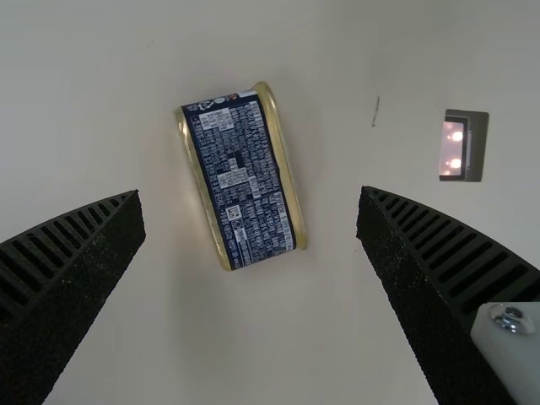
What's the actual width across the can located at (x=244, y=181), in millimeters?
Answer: 49mm
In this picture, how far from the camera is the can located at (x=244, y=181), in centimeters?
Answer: 17.5cm
